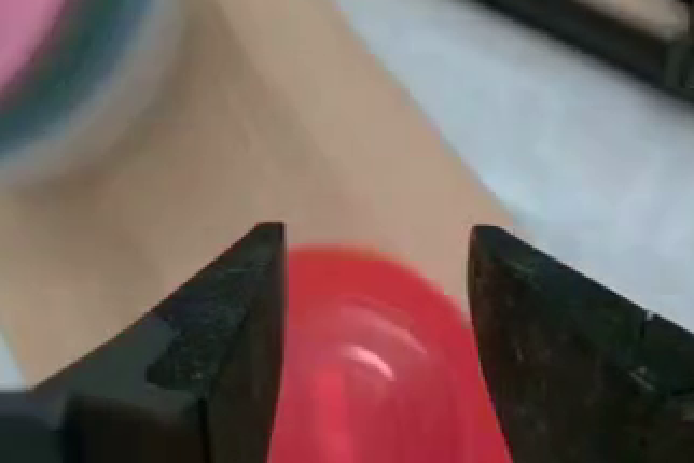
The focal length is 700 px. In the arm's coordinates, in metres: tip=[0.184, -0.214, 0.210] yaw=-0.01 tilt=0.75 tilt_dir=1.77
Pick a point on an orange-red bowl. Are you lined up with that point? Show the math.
Orange-red bowl: at (369, 388)
Going straight down, the gripper lands at: (427, 341)
Offset right in the image ≈ -0.022 m
Offset up in the image ≈ -0.016 m
Image right, in the arm's axes = (cos(yaw), sin(yaw)) = (cos(-0.01), sin(-0.01)) = (1.000, -0.010)
Image up, in the arm's axes = (-sin(yaw), cos(yaw)) = (0.010, 1.000)
Move = offset right × image right + offset up × image up = -0.022 × (1.000, -0.010) + (-0.016) × (0.010, 1.000) = (-0.022, -0.016) m
New position = tip + move = (0.184, -0.214) + (-0.022, -0.016) = (0.162, -0.230) m
Distance to move = √((-0.022)² + (-0.016)²) = 0.027 m
Lined up (within 0.02 m)? 0.027 ≥ 0.02, so no
